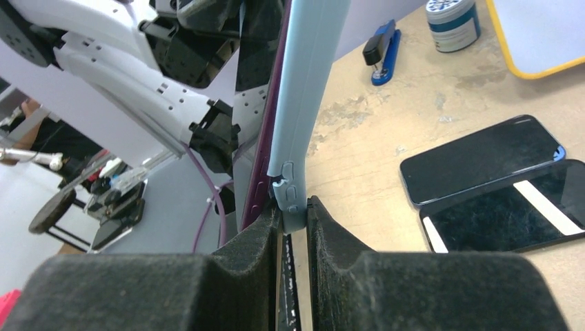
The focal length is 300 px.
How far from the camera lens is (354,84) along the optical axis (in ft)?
1.820

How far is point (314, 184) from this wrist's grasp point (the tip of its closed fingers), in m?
0.301

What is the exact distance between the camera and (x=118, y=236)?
0.701 meters

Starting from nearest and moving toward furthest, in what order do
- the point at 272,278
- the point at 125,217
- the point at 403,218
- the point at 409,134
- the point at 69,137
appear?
the point at 272,278, the point at 403,218, the point at 409,134, the point at 125,217, the point at 69,137

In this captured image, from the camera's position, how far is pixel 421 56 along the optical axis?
1.615 feet

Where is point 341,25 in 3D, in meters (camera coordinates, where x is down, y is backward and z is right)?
(-0.042, -0.086, 0.012)

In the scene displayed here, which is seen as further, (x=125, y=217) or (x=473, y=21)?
(x=125, y=217)

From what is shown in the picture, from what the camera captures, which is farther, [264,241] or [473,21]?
[473,21]

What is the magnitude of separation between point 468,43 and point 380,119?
16.9 cm

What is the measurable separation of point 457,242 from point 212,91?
624mm

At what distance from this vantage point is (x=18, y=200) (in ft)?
7.429

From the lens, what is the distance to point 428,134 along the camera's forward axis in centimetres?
38.5

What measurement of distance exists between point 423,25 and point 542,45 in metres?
0.272

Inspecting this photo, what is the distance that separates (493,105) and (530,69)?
50 mm

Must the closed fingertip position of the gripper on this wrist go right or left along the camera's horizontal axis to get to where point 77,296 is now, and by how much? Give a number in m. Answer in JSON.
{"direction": "left", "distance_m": 0.022}

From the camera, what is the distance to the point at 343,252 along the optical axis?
7.9cm

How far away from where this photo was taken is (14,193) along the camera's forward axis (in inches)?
88.77

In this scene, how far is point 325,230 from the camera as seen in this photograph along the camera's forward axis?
97 mm

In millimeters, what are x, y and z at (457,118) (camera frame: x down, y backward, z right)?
(-66, -375, 200)

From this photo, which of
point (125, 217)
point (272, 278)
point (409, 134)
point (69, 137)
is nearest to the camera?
point (272, 278)

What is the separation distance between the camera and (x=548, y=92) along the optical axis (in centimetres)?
32.7

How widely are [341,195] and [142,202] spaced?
55.1 centimetres

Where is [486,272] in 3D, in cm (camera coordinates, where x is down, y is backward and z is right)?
(1.1, -3.3, 2.1)

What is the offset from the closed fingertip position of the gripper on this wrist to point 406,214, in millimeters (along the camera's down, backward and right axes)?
(33, -183, 123)

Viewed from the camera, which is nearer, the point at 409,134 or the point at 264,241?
the point at 264,241

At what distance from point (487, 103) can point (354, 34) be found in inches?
14.45

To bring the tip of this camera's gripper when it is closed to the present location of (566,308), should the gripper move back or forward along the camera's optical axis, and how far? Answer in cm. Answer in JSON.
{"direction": "forward", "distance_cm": 6.5}
